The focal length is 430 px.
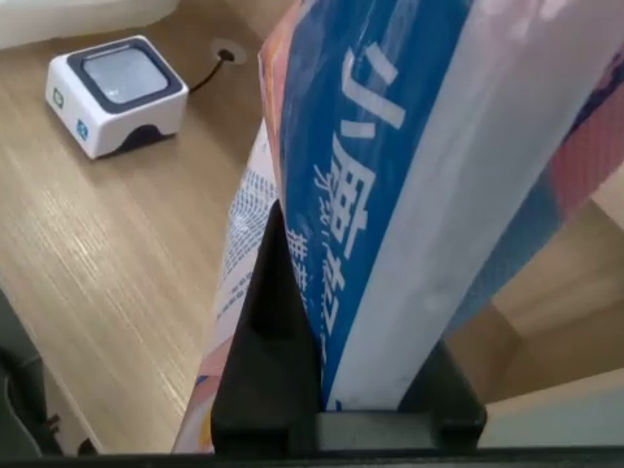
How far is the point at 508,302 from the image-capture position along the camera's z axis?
478 mm

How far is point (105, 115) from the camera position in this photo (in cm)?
33.8

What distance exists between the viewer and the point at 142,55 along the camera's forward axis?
15.30 inches

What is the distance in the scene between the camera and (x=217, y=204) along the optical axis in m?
0.404

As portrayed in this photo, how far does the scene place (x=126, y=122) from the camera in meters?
0.356

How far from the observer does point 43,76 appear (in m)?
0.382

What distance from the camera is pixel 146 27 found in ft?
1.655
